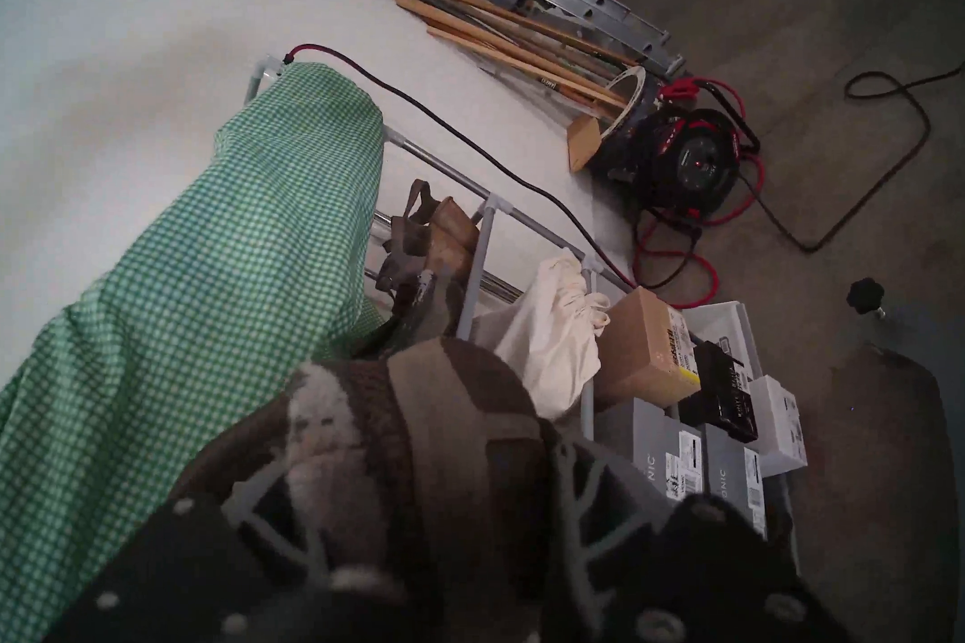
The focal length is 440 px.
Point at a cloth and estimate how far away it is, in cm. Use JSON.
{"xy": [544, 334], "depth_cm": 51.3}
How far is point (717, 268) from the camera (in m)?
1.096
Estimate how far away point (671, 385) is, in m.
0.546
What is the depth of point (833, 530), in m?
0.578
